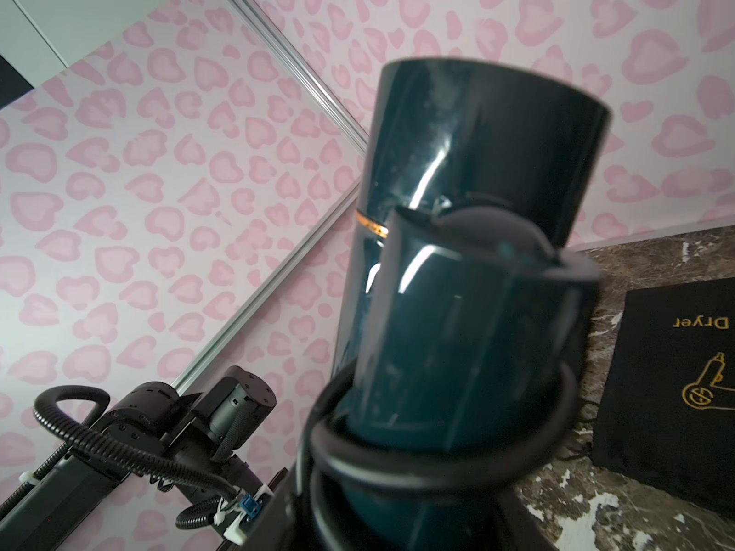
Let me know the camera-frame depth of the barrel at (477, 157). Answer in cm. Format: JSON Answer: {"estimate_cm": 5.3}
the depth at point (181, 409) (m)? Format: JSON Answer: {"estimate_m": 0.380}
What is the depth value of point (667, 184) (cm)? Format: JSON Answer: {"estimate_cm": 43.8}
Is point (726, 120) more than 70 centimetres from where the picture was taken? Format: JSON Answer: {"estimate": false}
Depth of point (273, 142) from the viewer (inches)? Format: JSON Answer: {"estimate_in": 30.4}
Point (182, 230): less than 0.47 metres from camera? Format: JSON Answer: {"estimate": false}
